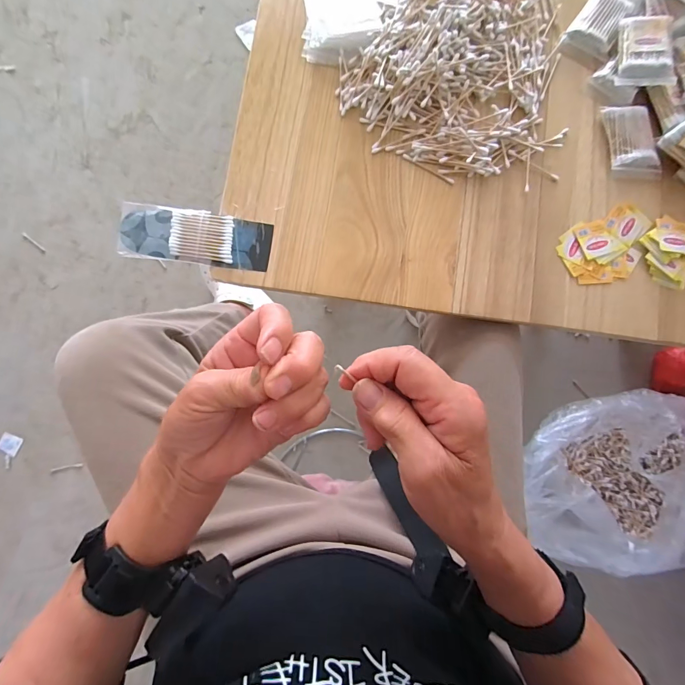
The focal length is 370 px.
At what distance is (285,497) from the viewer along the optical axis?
41.3 centimetres

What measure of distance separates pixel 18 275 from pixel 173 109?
59.3 cm

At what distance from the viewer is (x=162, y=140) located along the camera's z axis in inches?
39.03

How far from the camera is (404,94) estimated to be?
1.452ft

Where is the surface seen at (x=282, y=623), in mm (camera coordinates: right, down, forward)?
(-50, 236, 309)

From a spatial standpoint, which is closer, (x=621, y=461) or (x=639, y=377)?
(x=621, y=461)

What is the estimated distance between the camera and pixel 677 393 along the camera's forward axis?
0.873m

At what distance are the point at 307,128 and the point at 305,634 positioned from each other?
535mm

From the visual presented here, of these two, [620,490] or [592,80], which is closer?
[592,80]

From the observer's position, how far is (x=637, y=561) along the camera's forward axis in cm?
73.9

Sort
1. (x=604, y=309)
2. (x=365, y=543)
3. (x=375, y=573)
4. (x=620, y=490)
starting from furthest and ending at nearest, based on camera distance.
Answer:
1. (x=620, y=490)
2. (x=604, y=309)
3. (x=365, y=543)
4. (x=375, y=573)

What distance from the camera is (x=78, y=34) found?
1.009 m

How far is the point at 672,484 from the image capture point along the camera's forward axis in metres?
0.752

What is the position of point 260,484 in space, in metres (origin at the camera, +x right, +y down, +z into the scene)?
(-0.094, 0.162, 0.421)

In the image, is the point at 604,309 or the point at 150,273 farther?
the point at 150,273

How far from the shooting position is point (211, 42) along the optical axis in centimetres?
102.6

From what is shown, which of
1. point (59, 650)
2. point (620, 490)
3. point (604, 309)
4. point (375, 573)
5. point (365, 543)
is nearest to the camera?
point (59, 650)

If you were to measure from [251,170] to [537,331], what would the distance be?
805 mm

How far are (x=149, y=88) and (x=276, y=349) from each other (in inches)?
45.97

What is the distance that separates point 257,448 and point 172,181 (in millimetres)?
969

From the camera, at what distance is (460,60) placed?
431 millimetres

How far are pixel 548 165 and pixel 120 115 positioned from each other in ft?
3.566

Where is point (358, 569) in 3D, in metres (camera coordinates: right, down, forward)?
(0.014, 0.202, 0.328)
